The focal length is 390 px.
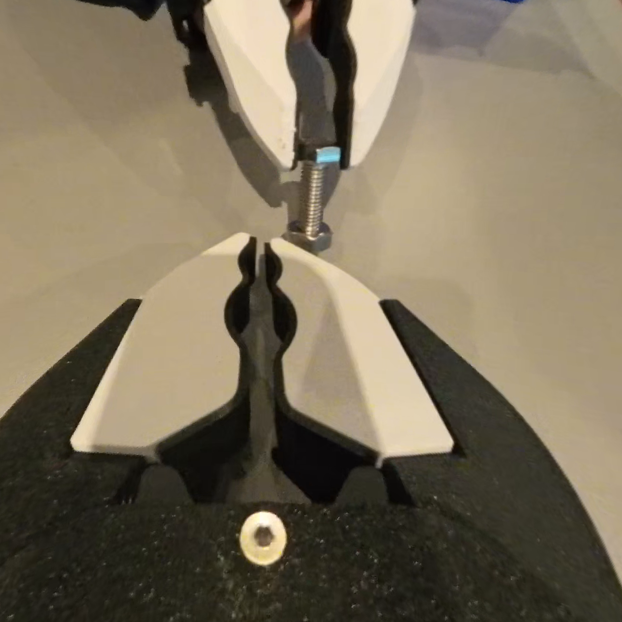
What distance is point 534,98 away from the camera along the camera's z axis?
0.936 ft

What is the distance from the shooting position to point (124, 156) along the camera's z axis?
0.522 ft

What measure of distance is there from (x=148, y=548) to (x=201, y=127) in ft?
0.593

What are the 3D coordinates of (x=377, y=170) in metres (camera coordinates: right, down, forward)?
(0.034, -0.078, 0.210)

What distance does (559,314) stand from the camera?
8.67 inches

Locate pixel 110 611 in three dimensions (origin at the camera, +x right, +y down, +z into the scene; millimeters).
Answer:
(-22, 32, 44)

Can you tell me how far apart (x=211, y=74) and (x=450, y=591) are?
225mm

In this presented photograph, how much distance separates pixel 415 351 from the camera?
0.280ft

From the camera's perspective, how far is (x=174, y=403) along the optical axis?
0.227 feet

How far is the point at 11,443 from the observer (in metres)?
0.060

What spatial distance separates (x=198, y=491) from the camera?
133 millimetres

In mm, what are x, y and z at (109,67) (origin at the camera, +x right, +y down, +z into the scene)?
(-101, -122, 170)

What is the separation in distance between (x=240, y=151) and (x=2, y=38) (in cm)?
12.4

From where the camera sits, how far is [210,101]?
0.186 metres

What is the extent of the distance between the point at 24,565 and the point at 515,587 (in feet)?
0.186

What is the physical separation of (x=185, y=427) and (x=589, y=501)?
19.0cm

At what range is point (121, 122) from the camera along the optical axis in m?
0.164

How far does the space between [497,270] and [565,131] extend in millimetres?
146
